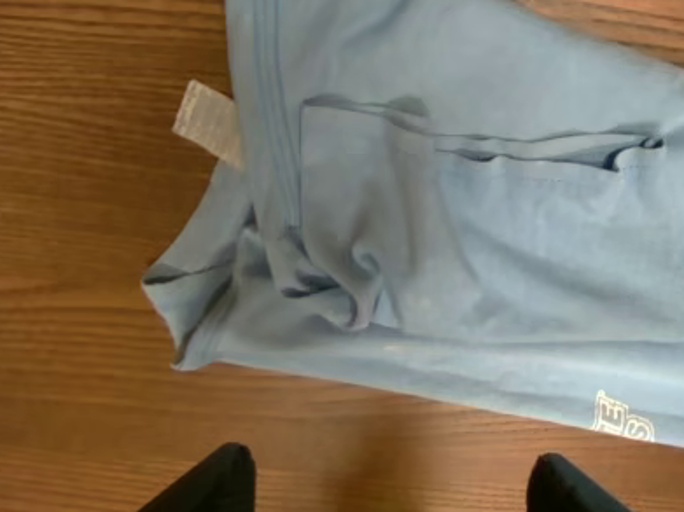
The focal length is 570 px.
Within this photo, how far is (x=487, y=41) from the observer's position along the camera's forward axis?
23.8cm

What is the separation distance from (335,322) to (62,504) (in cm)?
23.8

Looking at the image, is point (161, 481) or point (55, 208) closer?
point (55, 208)

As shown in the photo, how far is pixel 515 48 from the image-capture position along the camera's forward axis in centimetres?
23.8

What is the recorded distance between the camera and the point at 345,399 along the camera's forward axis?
1.066ft

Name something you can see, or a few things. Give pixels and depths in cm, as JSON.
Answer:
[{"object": "white neck tag", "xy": [203, 117], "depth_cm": 26.9}]

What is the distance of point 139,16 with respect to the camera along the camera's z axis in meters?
0.254

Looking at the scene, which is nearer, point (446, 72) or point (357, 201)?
point (446, 72)

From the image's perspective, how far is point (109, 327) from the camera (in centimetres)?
32.4

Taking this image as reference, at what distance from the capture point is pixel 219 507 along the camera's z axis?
8.0 cm

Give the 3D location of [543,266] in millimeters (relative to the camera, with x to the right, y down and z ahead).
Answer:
(101, 5, 276)

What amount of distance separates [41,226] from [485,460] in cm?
27.7

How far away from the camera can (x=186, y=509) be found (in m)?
0.070

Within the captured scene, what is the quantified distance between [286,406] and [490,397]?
0.387 ft

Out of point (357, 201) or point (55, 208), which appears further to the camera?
point (55, 208)

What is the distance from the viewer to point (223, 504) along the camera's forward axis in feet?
0.267

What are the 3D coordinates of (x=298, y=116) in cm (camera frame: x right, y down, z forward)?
(-1.9, -6.3, 26.3)

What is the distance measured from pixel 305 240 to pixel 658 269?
177mm
